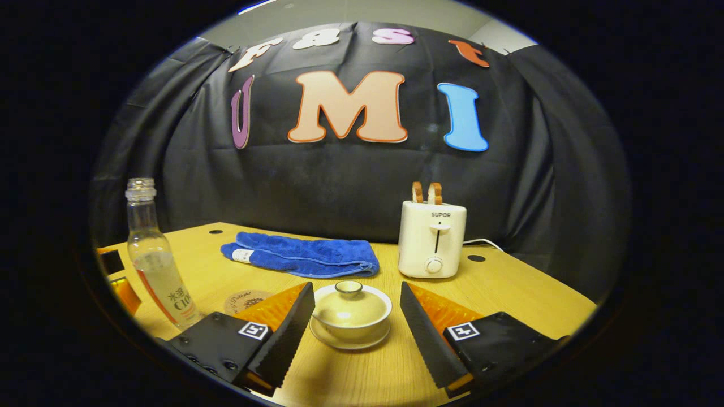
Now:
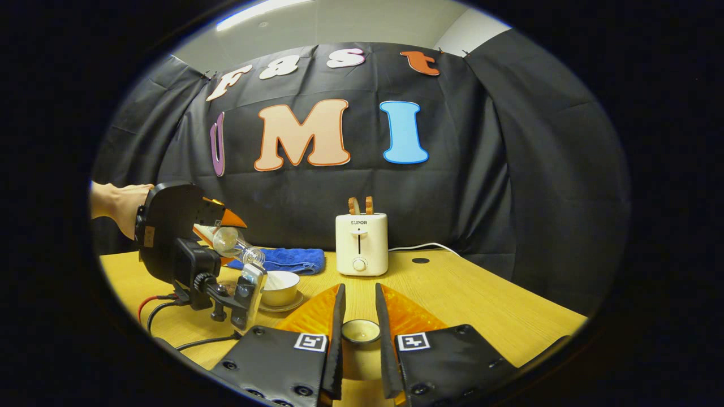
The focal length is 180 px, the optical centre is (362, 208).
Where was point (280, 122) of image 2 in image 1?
[324, 89]
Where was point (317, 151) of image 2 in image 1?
[369, 125]
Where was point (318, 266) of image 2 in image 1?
[376, 266]
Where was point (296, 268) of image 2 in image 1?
[350, 269]
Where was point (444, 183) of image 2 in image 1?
[501, 177]
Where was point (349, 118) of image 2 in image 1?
[405, 94]
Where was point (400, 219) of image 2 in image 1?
hidden
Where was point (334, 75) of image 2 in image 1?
[382, 50]
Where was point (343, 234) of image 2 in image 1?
[416, 227]
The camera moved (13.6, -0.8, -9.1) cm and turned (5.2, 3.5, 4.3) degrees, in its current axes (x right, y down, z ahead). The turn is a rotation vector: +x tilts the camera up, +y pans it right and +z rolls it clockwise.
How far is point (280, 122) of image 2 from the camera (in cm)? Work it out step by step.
Same point in image 1: (324, 89)
Lens distortion: too large to triangulate
Depth by eye ≈ 60.3 cm
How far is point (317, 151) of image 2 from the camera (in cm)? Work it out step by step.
Same point in image 1: (369, 125)
Lens distortion: too large to triangulate
Depth by eye ≈ 62.7 cm
